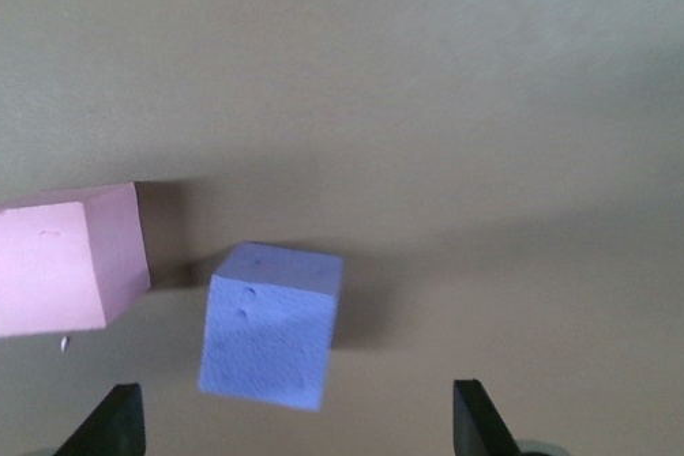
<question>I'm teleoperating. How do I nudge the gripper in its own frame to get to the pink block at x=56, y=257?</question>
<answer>11.7 cm to the left, 2.2 cm up and 8.4 cm forward</answer>
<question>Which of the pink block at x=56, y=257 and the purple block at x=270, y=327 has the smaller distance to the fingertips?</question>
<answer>the purple block</answer>
